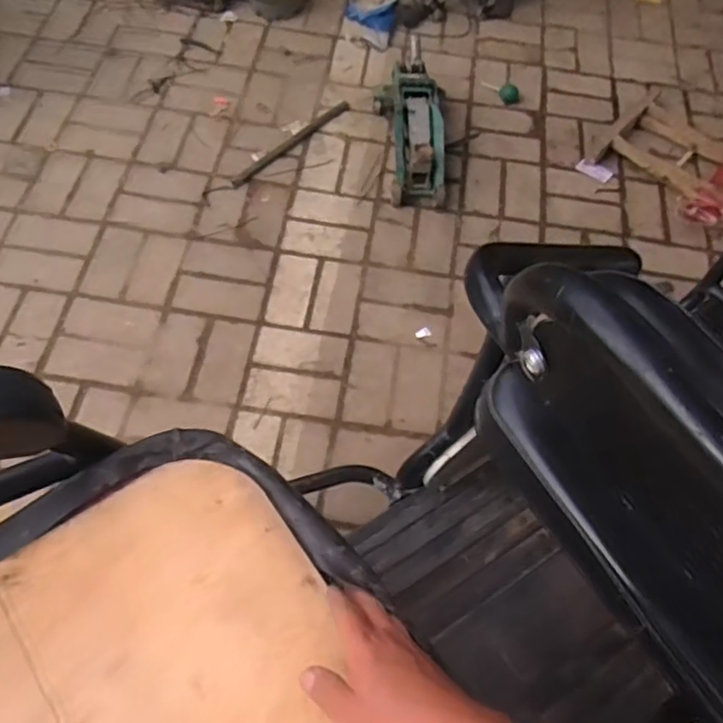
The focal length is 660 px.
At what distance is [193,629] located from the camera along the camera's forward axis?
1.666 feet

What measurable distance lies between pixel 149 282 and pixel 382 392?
54.7cm

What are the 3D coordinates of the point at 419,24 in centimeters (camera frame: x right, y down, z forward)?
(16.6, -97.1, 189.0)

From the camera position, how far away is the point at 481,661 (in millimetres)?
913

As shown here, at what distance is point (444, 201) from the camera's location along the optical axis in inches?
61.11

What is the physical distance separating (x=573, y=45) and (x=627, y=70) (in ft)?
0.562

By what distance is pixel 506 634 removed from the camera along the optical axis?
91.7 centimetres

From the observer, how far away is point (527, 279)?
36.6cm

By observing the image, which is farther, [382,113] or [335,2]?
[335,2]

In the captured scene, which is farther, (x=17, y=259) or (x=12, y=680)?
(x=17, y=259)

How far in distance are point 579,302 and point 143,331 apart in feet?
3.777

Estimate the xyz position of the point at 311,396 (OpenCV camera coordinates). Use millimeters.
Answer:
(-99, 68, 1295)

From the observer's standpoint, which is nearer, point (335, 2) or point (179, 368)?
point (179, 368)

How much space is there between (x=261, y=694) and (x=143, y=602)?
115mm

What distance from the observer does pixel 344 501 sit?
119.3 centimetres

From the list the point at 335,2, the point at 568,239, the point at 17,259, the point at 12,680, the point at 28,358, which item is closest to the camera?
the point at 12,680

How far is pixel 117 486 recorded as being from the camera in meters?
0.564

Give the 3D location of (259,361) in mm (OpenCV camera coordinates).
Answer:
(-206, 1, 1323)

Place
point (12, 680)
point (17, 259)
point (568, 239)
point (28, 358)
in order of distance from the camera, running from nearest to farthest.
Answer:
point (12, 680) → point (28, 358) → point (17, 259) → point (568, 239)

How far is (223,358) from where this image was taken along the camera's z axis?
1.326 m

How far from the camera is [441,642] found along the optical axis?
3.056 ft

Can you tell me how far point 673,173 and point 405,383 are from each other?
88.6 cm

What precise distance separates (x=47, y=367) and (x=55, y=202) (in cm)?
43.1
